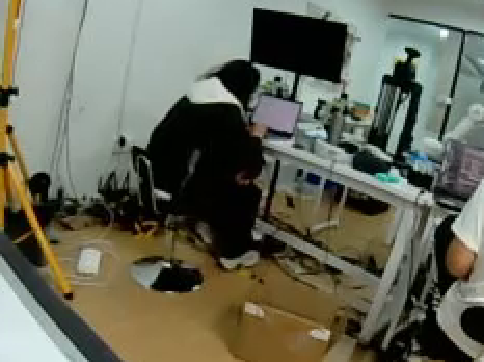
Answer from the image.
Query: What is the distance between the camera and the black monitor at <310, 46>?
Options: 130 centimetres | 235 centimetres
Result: 235 centimetres
